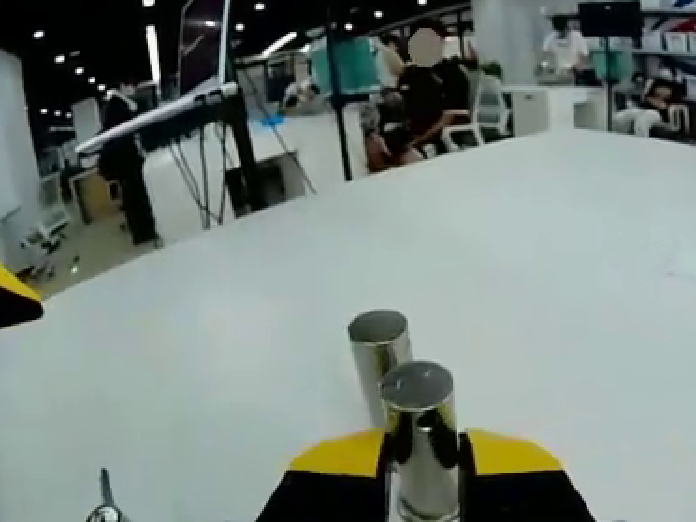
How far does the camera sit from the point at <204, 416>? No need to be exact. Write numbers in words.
nineteen centimetres
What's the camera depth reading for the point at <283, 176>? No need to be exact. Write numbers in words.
two hundred fourteen centimetres
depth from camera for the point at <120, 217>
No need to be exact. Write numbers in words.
four hundred thirty-seven centimetres
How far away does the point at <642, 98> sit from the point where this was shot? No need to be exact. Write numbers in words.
three hundred forty centimetres
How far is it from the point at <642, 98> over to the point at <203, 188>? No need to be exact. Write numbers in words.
four hundred sixty-five centimetres
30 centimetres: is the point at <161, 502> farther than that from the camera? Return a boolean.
false
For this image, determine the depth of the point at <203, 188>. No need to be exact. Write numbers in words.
one hundred eighty-five centimetres
